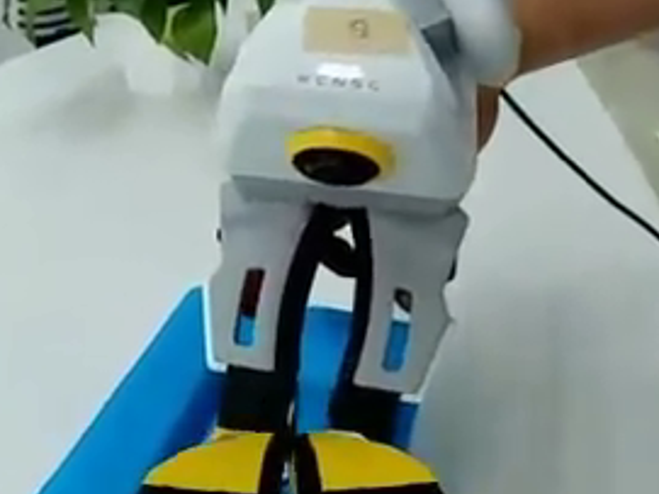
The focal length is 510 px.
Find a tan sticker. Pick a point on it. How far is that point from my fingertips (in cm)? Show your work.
Where the fingertips would meet: at (299, 441), depth ~ 11.6 cm
Tan sticker: at (331, 30), depth ~ 11.9 cm
Ahead = object depth - fingertip depth = 11.9 - 11.6 = 0.3 cm
Right of the fingertips ~ 0.8 cm
Down from the fingertips ~ -10.0 cm
Distance = sqrt(ahead**2 + right**2 + down**2) = sqrt(0.3**2 + 0.8**2 + (-10.0)**2) = 10.0 cm
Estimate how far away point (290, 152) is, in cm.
12.7
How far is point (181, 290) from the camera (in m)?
0.338
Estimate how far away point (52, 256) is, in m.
0.377
